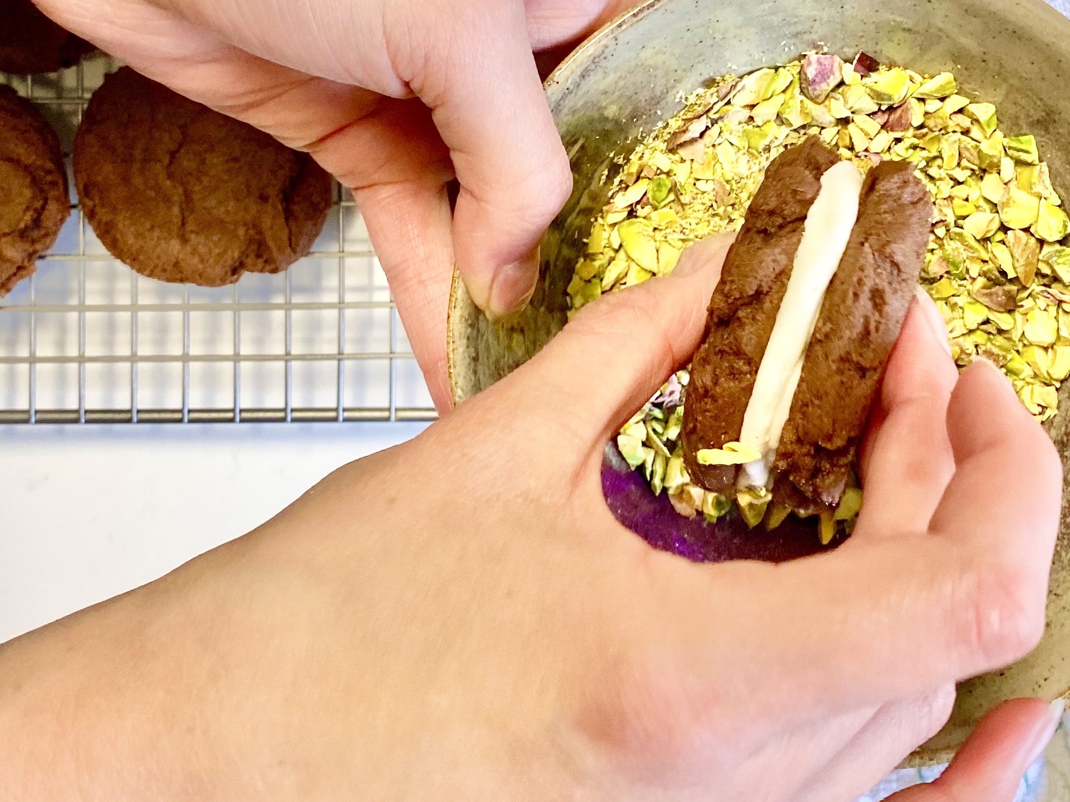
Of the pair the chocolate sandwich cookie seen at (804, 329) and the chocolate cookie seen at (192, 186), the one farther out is the chocolate cookie.
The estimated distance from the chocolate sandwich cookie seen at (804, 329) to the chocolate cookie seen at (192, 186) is 19 centimeters.
